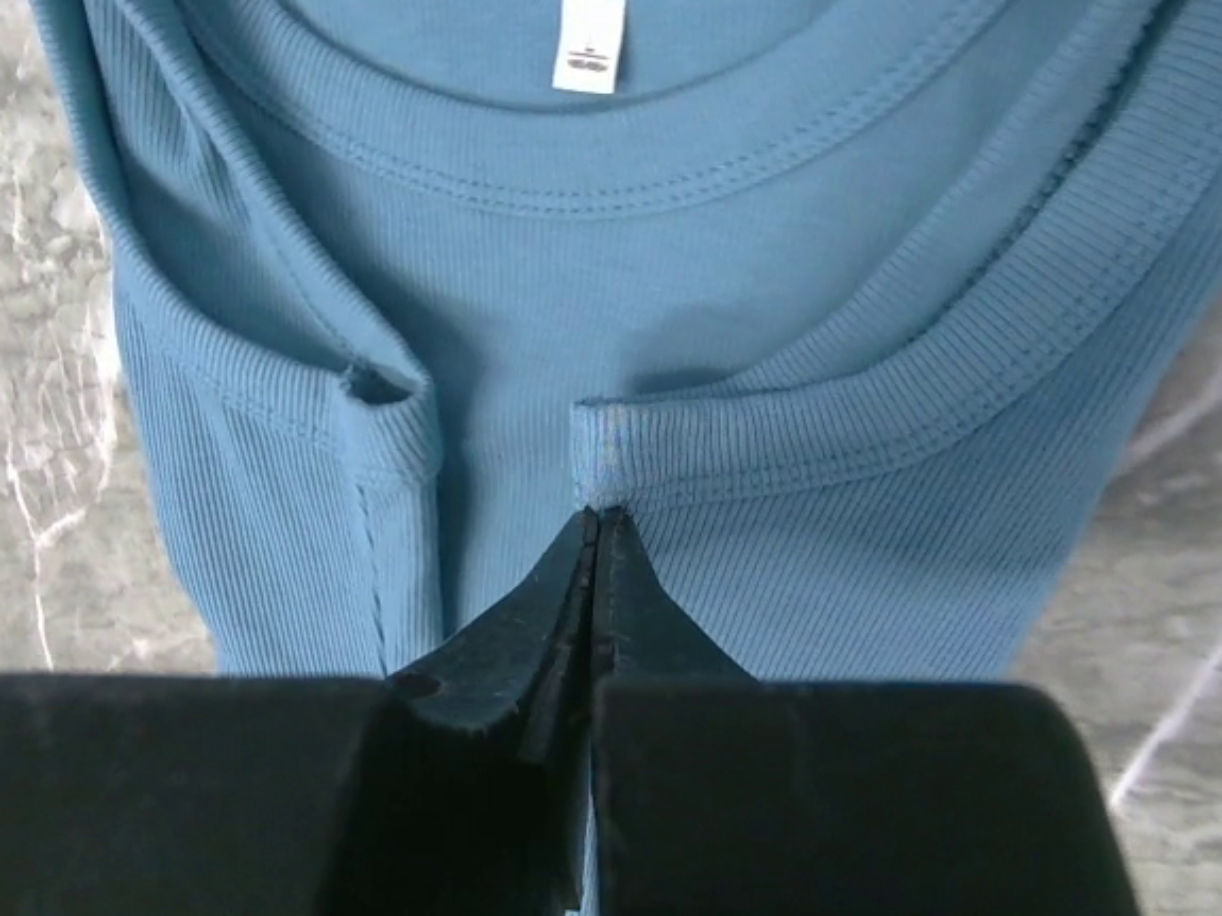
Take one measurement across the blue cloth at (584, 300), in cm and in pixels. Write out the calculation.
Physical size ~ 21.4 cm
Edges: (115, 300), (1210, 300)
Apparent size = 1210 - 115 = 1095 px
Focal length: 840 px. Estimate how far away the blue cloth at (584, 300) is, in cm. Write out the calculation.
Distance = focal length * physical size / apparent size = 840 * 21.4 / 1095 = 16.4 cm
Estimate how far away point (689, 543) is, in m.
0.162
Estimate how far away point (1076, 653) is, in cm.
16.2
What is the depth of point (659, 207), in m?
0.154
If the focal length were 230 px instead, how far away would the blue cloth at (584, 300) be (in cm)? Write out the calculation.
Distance = focal length * physical size / apparent size = 230 * 21.4 / 1095 = 4.5 cm
